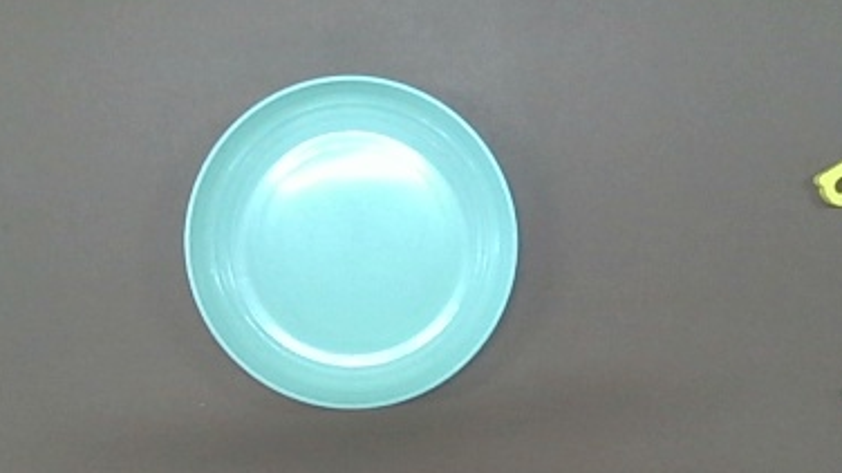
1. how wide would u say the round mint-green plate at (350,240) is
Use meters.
0.196 m.
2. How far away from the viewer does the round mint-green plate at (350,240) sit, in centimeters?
53.3 cm.
